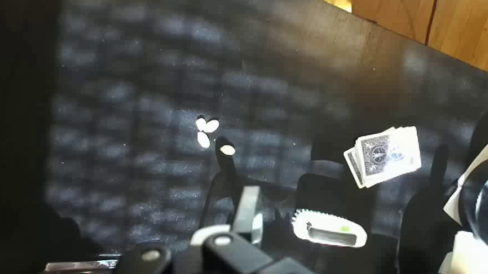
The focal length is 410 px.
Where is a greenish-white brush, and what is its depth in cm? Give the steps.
Position in the image: (329, 228)
Edge pixels: (291, 221), (366, 238)
Span in pixels = √((366 − 291)² + (238 − 221)²) = 77 px
Actual span ≈ 11.4 cm
Distance = focal length × actual span ÷ span in pixels = 410 × 11.4 ÷ 77 = 60.7 cm
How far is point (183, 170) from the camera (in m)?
0.565
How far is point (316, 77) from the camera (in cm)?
57.9
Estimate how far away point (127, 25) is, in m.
0.525
